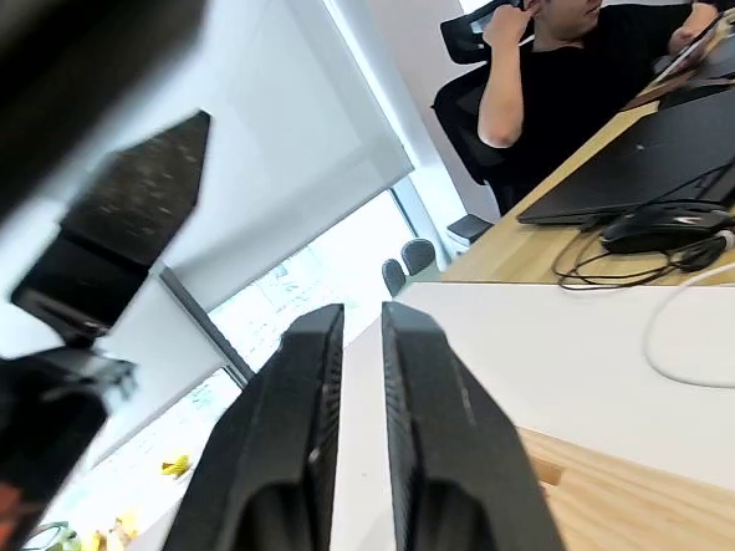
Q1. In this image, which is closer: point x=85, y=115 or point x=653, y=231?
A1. point x=85, y=115

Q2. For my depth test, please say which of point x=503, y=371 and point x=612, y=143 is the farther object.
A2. point x=612, y=143

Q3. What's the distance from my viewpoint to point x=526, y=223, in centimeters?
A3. 61

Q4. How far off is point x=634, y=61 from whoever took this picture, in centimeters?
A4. 100

